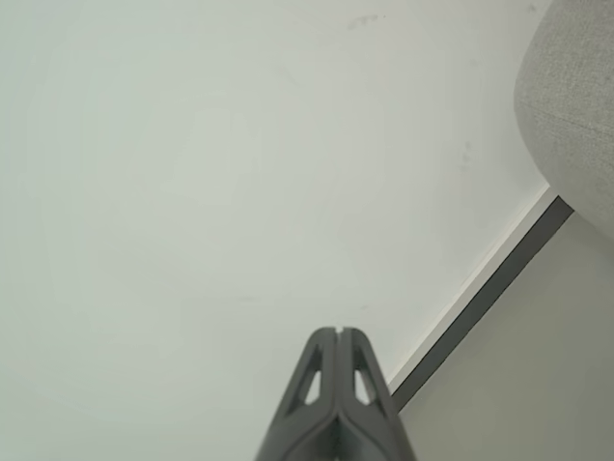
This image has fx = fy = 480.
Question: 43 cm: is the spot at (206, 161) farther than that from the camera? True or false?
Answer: true

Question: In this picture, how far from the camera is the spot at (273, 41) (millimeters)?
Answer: 641 mm

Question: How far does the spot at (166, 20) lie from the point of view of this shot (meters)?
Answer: 0.627 m

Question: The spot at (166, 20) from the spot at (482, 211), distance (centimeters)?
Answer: 50.4 cm

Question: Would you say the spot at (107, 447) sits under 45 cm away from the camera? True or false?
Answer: false

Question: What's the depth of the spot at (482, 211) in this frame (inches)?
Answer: 29.2 in

